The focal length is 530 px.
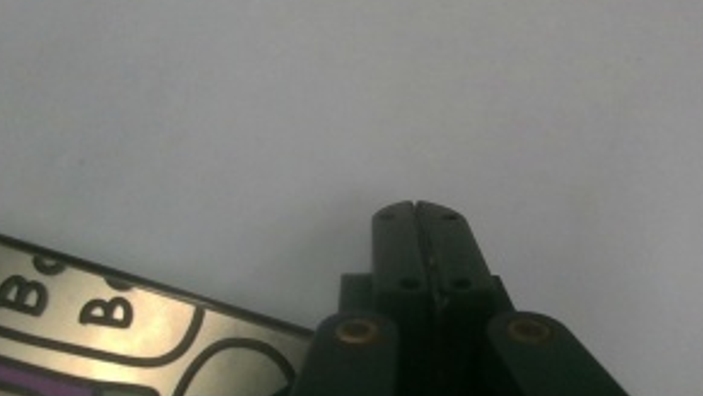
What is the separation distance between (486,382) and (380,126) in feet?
0.23

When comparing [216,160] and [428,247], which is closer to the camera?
[428,247]

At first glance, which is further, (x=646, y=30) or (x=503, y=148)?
(x=646, y=30)

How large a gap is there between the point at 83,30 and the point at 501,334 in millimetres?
112

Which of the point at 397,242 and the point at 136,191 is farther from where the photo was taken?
the point at 136,191

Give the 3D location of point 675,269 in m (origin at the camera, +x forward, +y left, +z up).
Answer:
(0.126, -0.079, -0.017)

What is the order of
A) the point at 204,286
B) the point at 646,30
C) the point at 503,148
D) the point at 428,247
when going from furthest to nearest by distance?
the point at 646,30
the point at 503,148
the point at 204,286
the point at 428,247

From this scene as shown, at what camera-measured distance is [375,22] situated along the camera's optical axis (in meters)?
0.14

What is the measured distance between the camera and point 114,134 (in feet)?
0.37

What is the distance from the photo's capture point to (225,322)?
97 millimetres

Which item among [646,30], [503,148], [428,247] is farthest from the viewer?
[646,30]

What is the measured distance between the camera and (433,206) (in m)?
0.10

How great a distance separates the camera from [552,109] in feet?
0.45

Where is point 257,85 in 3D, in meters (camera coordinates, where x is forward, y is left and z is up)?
(0.124, 0.022, 0.026)

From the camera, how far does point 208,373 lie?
87 millimetres

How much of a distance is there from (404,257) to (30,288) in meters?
0.07

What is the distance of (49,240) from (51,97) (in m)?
0.03

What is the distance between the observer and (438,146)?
126mm

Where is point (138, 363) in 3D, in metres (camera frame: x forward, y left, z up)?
(0.085, 0.035, -0.027)

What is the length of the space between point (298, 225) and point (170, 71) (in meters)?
0.05

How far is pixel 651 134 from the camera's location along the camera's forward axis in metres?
0.14

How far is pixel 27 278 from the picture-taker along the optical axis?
0.330 feet

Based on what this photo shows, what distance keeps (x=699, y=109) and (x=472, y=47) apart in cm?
6.8
